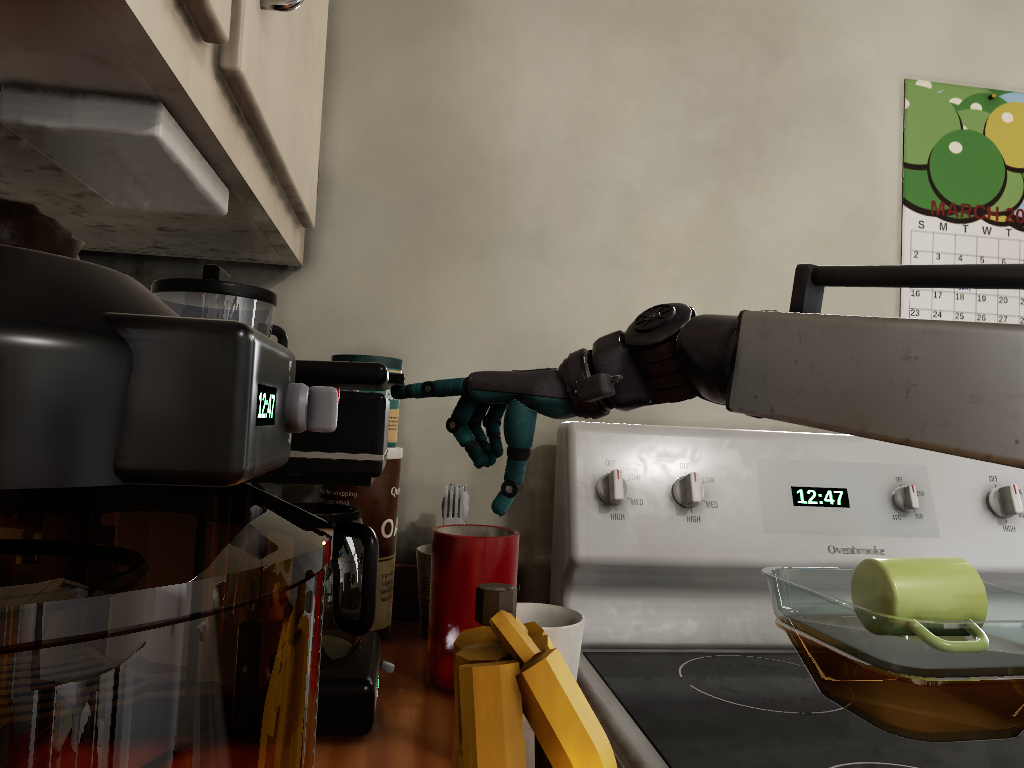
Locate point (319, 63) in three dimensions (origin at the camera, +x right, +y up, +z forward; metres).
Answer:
(-0.246, 0.410, 0.956)

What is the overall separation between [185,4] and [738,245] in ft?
2.860

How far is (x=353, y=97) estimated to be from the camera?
1065mm

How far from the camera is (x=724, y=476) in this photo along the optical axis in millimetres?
982

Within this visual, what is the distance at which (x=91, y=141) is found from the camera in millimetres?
511

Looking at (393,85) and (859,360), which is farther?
(393,85)

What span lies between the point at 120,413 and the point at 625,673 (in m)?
0.704

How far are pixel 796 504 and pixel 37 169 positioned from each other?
3.031 ft

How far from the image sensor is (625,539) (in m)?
0.932

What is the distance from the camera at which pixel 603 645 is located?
929 mm

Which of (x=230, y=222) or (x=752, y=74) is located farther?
(x=752, y=74)

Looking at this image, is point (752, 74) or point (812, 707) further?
point (752, 74)

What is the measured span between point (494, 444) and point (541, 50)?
66.6cm

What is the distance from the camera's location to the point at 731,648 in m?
0.952

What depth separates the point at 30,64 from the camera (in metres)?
0.456

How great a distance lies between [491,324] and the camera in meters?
1.079

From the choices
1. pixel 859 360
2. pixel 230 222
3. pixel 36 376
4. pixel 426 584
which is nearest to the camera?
pixel 36 376

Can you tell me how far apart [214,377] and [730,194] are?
1.017m

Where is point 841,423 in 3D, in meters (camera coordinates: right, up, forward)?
(0.210, -0.025, 0.476)

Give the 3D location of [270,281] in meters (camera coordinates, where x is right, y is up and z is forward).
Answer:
(-0.335, 0.142, 1.037)

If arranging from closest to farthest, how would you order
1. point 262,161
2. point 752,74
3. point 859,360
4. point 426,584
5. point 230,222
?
1. point 859,360
2. point 262,161
3. point 230,222
4. point 426,584
5. point 752,74

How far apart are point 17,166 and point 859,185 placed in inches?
43.82

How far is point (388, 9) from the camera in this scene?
1078 mm
